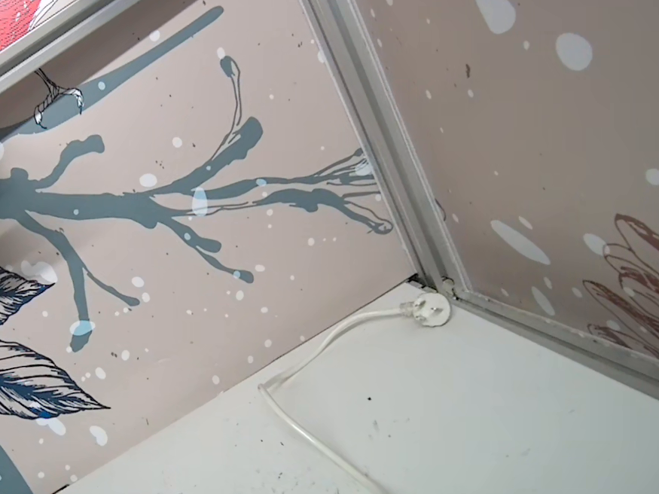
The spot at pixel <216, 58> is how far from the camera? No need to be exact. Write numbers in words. twenty-two inches
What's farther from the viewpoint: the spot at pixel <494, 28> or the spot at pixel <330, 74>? the spot at pixel <330, 74>
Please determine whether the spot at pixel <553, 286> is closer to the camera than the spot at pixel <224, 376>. yes
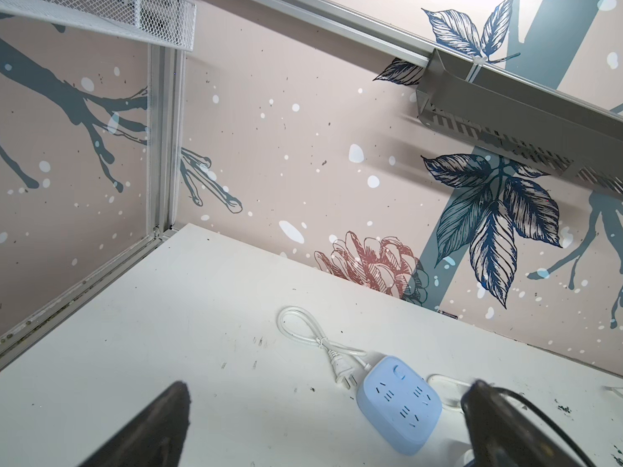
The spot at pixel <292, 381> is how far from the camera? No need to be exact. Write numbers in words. fifteen inches
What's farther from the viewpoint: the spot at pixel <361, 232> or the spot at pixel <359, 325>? the spot at pixel <361, 232>
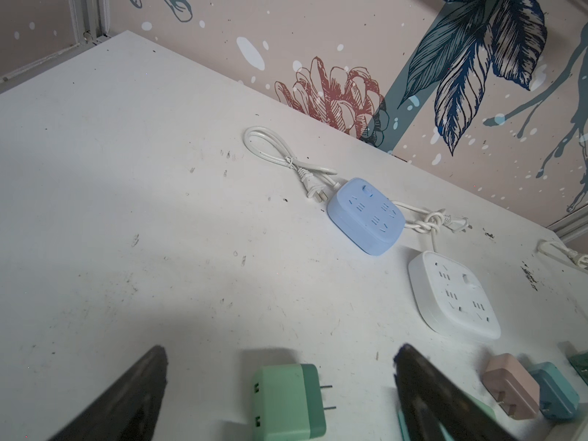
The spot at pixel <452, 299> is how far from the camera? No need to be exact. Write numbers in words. twelve inches
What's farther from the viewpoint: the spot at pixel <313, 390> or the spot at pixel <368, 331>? the spot at pixel <368, 331>
